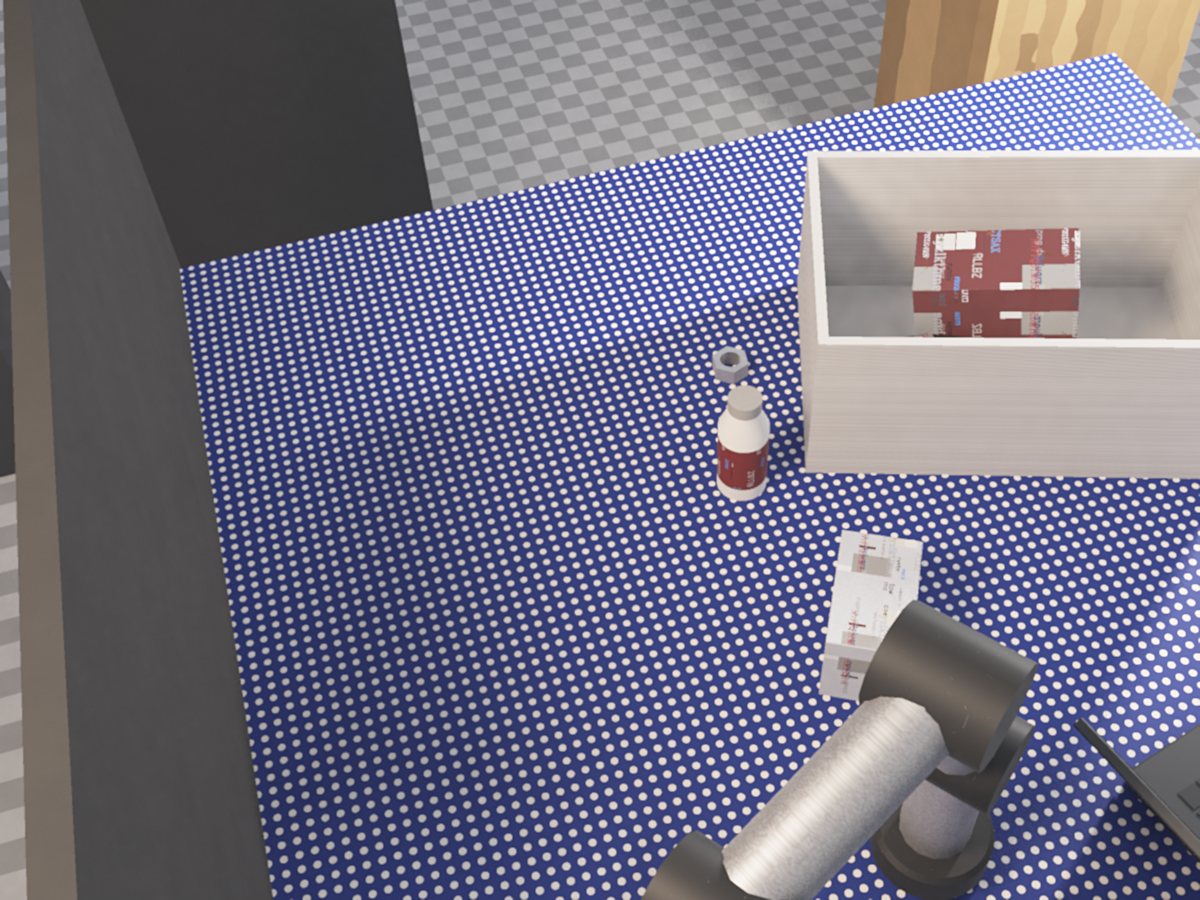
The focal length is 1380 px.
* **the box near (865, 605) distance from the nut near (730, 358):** 365 millimeters
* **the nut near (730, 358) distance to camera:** 1375 millimeters
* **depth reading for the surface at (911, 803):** 974 millimeters
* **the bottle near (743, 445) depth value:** 1208 millimeters
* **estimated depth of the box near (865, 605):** 1092 millimeters
